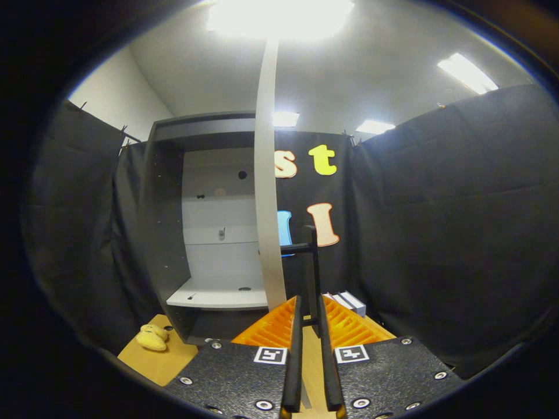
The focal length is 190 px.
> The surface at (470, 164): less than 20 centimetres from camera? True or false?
False.
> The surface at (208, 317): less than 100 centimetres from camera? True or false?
True.
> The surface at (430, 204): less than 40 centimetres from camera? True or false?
False.
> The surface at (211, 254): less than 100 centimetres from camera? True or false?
True.
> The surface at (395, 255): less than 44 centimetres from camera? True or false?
False.
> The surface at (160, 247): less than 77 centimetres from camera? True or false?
True.
